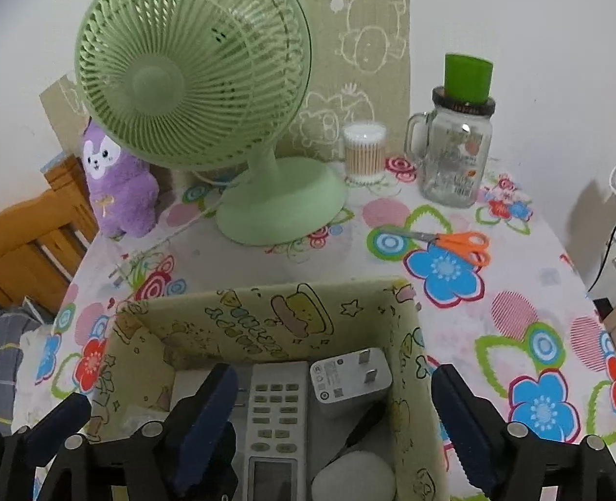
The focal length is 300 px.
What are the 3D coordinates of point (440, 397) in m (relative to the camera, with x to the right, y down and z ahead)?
(0.048, 0.053, 0.091)

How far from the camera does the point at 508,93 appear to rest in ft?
1.157

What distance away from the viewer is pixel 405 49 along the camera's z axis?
331 millimetres

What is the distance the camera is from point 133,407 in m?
0.157

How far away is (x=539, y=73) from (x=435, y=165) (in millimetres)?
295

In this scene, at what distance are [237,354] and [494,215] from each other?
33.7 centimetres

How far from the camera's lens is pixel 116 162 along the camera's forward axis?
346 mm

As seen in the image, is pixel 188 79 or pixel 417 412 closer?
pixel 417 412

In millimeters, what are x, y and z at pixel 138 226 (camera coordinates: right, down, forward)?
(-254, -43, 400)

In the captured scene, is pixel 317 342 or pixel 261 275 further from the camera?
pixel 261 275

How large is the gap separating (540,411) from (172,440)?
10.28 inches

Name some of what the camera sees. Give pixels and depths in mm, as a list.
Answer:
- yellow cartoon-print box [263, 316]: 184 mm
- grey remote [275, 433]: 173 mm
- white plug adapter [350, 379]: 162 mm
- black key [365, 425]: 174 mm

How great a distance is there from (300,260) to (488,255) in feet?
0.675

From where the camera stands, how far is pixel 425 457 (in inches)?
3.95

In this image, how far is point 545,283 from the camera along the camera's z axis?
0.247 metres

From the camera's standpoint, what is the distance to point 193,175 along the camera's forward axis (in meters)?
0.474

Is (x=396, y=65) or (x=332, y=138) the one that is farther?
(x=332, y=138)

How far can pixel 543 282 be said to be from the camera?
24.9 cm
